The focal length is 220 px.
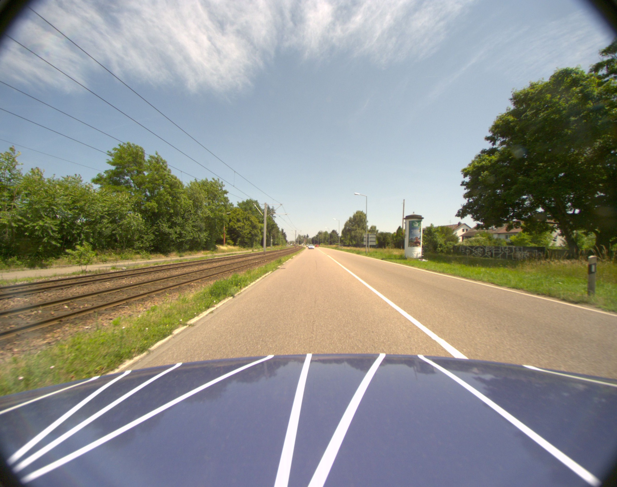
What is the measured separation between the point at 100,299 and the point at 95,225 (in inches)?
584

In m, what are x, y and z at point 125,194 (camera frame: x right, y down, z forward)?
(-16.93, -4.69, 19.89)

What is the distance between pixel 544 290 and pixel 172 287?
1283 centimetres

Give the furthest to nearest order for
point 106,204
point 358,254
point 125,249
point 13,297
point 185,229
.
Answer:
1. point 358,254
2. point 185,229
3. point 125,249
4. point 106,204
5. point 13,297

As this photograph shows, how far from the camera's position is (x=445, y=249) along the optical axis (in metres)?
33.9

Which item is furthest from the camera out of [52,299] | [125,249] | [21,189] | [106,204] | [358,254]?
[358,254]

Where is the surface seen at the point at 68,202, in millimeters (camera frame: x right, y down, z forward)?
(-16341, -2917, 14699)

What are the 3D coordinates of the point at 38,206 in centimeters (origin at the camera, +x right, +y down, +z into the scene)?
(-1572, -226, 1255)

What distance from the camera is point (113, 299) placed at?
6630mm

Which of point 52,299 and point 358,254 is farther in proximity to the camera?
point 358,254

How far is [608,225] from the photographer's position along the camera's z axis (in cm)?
1393

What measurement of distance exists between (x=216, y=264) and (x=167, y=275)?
5.51m

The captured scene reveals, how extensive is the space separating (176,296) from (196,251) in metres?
26.8

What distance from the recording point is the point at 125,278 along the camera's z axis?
9608 mm

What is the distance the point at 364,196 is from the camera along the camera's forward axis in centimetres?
3032

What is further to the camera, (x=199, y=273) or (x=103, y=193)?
(x=103, y=193)

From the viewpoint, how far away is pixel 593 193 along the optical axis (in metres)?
13.9

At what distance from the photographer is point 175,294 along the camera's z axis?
7327 mm

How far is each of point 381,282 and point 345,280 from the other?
163cm

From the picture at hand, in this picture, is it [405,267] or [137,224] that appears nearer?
[405,267]

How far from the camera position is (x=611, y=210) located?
1328 centimetres

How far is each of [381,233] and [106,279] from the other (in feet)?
171

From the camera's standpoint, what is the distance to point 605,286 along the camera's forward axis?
7.90 metres
